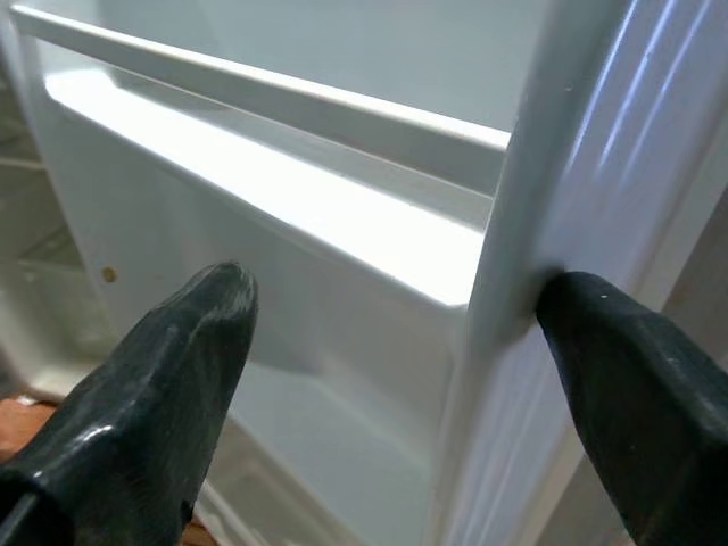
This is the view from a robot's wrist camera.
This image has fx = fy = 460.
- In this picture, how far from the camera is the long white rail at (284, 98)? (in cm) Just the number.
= 14.1
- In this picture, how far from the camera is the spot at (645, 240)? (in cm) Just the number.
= 11.1
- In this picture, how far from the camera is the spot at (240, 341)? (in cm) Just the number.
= 8.9
